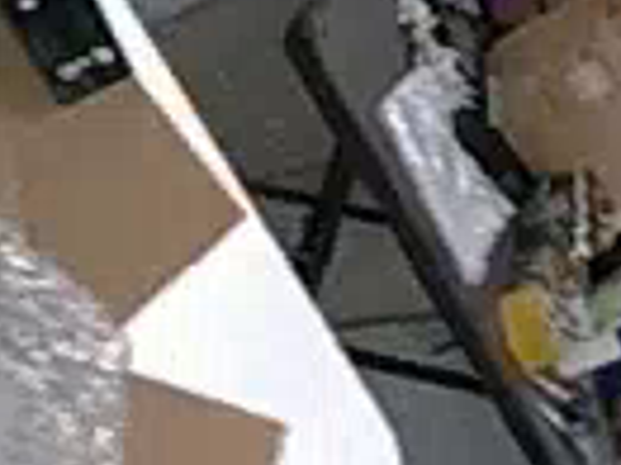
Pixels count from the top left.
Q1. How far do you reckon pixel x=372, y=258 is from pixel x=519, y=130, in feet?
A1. Close to 2.9 feet.

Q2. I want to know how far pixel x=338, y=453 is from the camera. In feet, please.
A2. Its depth is about 2.4 feet.

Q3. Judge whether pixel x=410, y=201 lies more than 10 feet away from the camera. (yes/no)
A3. no

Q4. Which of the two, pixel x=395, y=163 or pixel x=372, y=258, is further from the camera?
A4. It would be pixel x=372, y=258.

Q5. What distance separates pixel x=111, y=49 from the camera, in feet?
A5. Looks like 1.2 feet.

